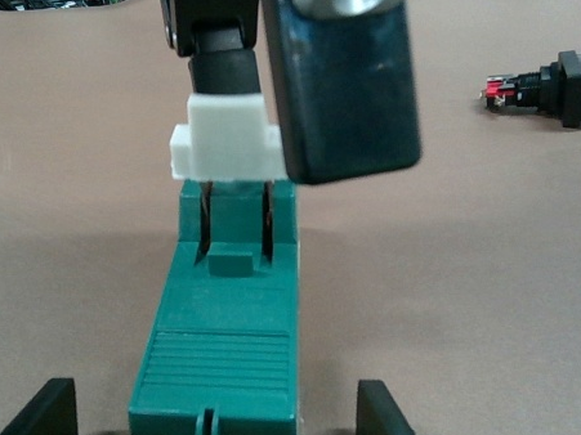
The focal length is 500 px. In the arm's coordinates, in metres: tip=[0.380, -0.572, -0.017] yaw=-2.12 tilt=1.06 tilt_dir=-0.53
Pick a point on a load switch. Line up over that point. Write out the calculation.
Load switch: pixel (218, 345)
Going straight down, the gripper lands at: (216, 410)
Error right in the picture ≈ 0.004 m
Error up in the picture ≈ -0.006 m (as if seen from straight overhead; perspective puts the point's pixel above the landing spot)
Picture right, in the arm's axes = (cos(yaw), sin(yaw)) = (cos(-2.12), sin(-2.12)) = (-0.522, -0.853)
Picture up, in the arm's axes = (-sin(yaw), cos(yaw)) = (0.853, -0.522)
Move = error right × picture right + error up × picture up = 0.004 × (-0.522, -0.853) + (-0.006) × (0.853, -0.522) = (-0.007, 0.000) m
Goal = tip + move = (0.380, -0.572) + (-0.007, 0.000) = (0.373, -0.572) m
Distance to move = √((-0.007)² + 0.000²) = 0.007 m
Already lined up (within 0.02 m)? 0.007 < 0.02, so yes
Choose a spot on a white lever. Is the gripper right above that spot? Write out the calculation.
White lever: pixel (224, 142)
Going straight down, the gripper lands at: (216, 410)
Error right in the picture ≈ 0.007 m
Error up in the picture ≈ 0.050 m
Picture right, in the arm's axes = (cos(yaw), sin(yaw)) = (cos(-2.12), sin(-2.12)) = (-0.522, -0.853)
Picture up, in the arm's axes = (-sin(yaw), cos(yaw)) = (0.853, -0.522)
Move = error right × picture right + error up × picture up = 0.007 × (-0.522, -0.853) + 0.050 × (0.853, -0.522) = (0.039, -0.032) m
Goal = tip + move = (0.380, -0.572) + (0.039, -0.032) = (0.419, -0.604) m
Distance to move = √(0.039² + (-0.032)²) = 0.050 m
Lined up (within 0.02 m)? 0.050 ≥ 0.02, so no
